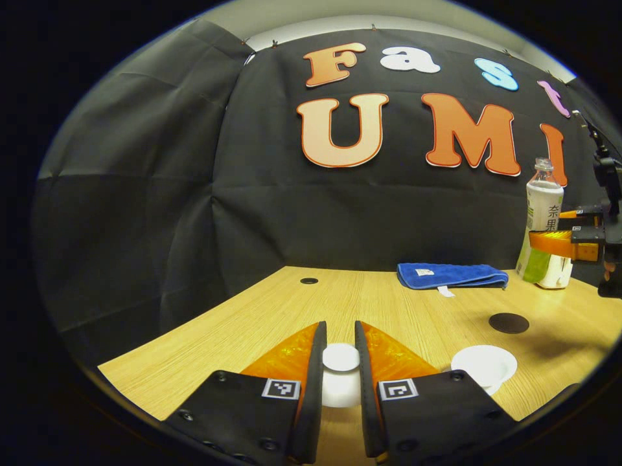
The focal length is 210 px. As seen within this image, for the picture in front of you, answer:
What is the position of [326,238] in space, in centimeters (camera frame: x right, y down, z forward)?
(5.5, 2.2, 72.9)

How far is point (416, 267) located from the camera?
0.622 m

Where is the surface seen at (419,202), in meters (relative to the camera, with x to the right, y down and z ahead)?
(0.345, -0.113, 0.593)

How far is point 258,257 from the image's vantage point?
0.775 m

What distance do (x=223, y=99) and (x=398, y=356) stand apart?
973mm

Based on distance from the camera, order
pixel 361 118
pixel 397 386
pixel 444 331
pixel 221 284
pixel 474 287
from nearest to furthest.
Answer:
pixel 397 386, pixel 444 331, pixel 474 287, pixel 361 118, pixel 221 284

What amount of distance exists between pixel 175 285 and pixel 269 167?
1.821 ft

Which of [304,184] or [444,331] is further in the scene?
[304,184]

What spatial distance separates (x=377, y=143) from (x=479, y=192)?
0.391 meters

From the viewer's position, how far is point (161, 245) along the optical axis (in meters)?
0.473

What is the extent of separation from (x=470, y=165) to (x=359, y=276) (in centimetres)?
57.4

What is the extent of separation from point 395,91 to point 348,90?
172 mm

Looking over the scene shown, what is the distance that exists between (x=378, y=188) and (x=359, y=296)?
0.385 m

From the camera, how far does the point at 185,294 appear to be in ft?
1.765

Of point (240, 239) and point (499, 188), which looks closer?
point (499, 188)

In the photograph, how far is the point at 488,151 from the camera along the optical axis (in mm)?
438

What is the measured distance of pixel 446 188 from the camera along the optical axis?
547 mm

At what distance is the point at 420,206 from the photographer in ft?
1.954

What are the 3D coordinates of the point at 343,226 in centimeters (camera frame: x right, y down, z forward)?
(10.9, -2.7, 70.1)

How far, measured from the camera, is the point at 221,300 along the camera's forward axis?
709 millimetres

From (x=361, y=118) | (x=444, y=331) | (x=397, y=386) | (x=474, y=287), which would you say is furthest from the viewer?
(x=361, y=118)

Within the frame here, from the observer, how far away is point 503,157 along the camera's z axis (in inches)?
16.22

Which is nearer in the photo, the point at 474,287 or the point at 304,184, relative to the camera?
the point at 474,287
